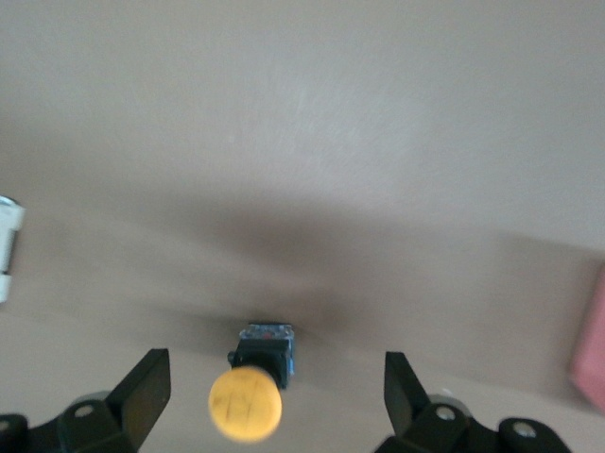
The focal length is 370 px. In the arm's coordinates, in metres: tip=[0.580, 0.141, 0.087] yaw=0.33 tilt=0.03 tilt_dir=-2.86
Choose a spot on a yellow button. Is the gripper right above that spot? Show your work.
Yellow button: pixel (245, 405)
Spot straight below the gripper: (292, 298)
Offset right in the picture ≈ -0.020 m
Offset up in the picture ≈ -0.033 m
Picture right, in the arm's axes = (cos(yaw), sin(yaw)) = (cos(0.33), sin(0.33)) = (0.946, 0.324)
Picture up, in the arm's axes = (-sin(yaw), cos(yaw)) = (-0.324, 0.946)
Move = offset right × picture right + offset up × picture up = -0.020 × (0.946, 0.324) + (-0.033) × (-0.324, 0.946) = (-0.008, -0.038) m
New position = tip + move = (0.580, 0.141) + (-0.008, -0.038) = (0.572, 0.103) m
Distance to move = √((-0.008)² + (-0.038)²) = 0.039 m
Lined up (within 0.02 m)? 0.039 ≥ 0.02, so no
